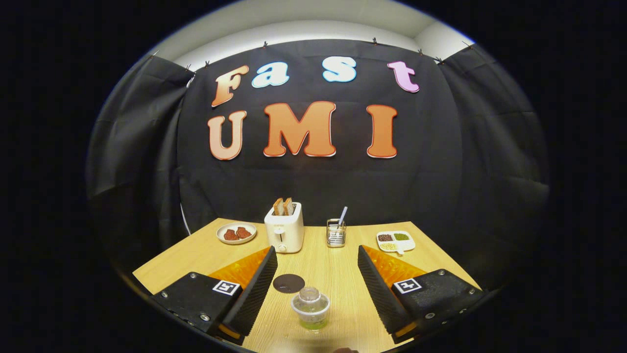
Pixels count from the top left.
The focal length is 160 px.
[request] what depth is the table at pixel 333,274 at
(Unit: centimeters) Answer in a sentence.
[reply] The picture puts the table at pixel 333,274 at a depth of 38.3 centimetres.
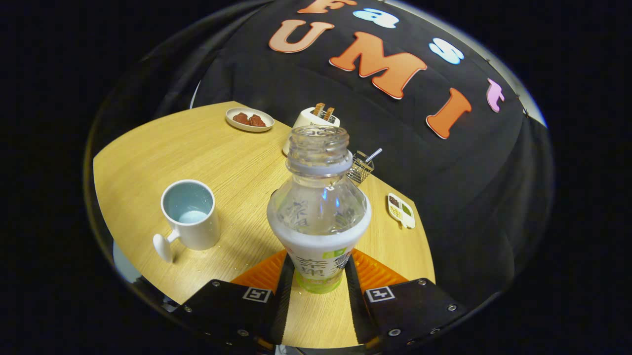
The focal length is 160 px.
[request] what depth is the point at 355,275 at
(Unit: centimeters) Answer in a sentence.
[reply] The picture puts the point at 355,275 at a depth of 9.7 centimetres.
